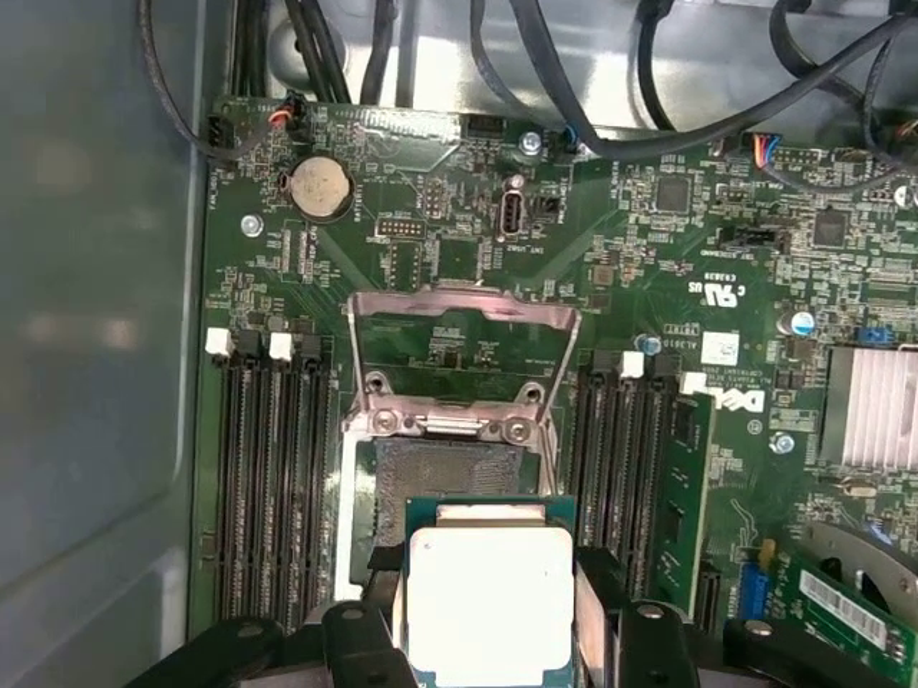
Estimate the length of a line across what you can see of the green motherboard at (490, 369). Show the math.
Actual size ≈ 22.7 cm
Opposite edges: (201, 369), (828, 369)
Apparent size = 828 - 201 = 627 px
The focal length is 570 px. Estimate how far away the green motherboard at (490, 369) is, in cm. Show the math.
Distance from the camera = focal length · actual size / apparent size = 570 · 22.7 / 627 = 20.6 cm
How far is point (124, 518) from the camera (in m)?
0.165
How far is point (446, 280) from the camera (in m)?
0.202
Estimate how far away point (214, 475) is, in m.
0.202
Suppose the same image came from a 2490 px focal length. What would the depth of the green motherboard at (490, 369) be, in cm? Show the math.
Distance from the camera = focal length · actual size / apparent size = 2490 · 22.7 / 627 = 90.1 cm
